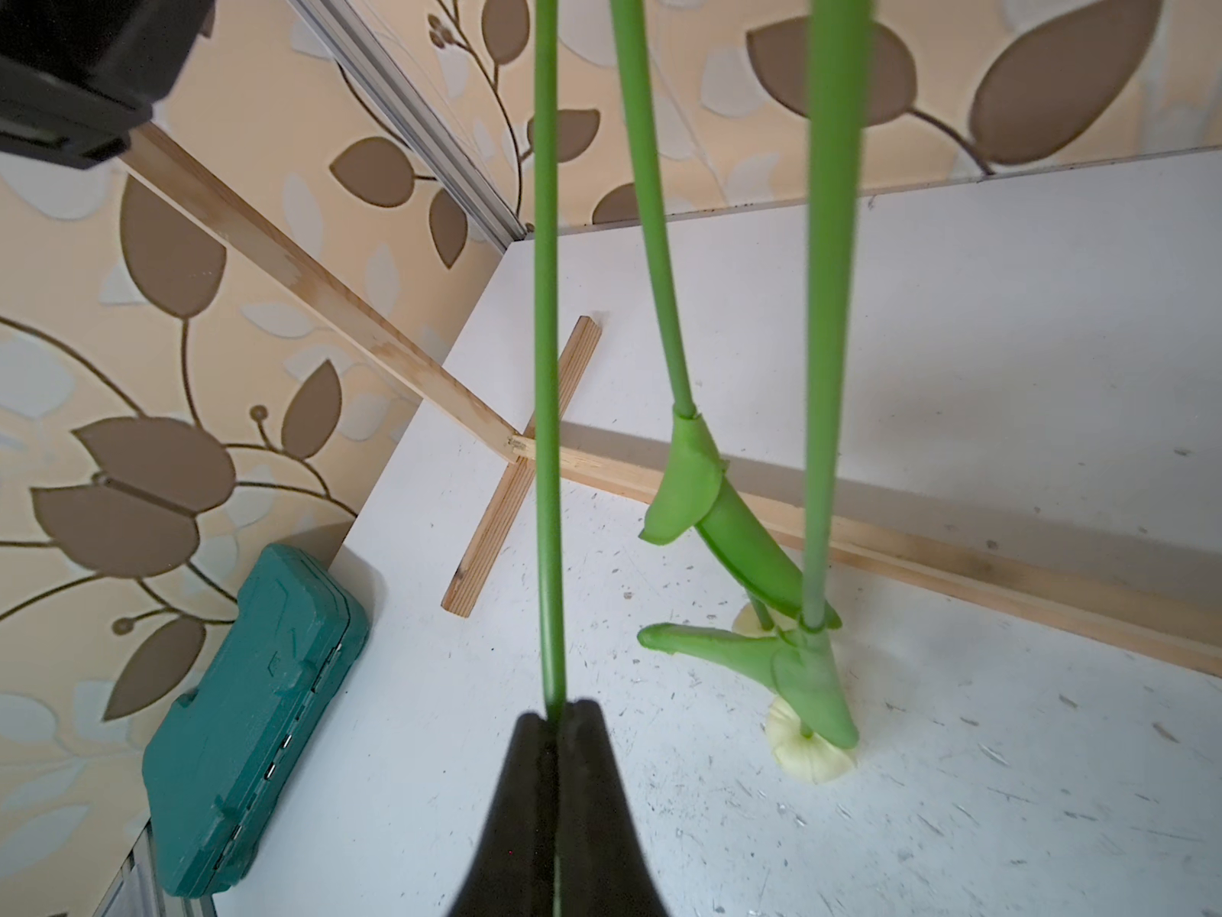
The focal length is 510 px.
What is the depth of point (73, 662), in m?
0.496
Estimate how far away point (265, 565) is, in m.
0.562
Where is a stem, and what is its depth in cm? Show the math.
Pixel: (916, 112)
Endpoints: (915, 108), (994, 173)
Apparent size = √((994 - 915)² + (173 - 108)²) = 102 px
Physical size ≈ 6.5 cm
Depth = focal length × physical size / apparent size = 510 × 6.5 / 102 = 32.5 cm
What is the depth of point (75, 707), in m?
0.504
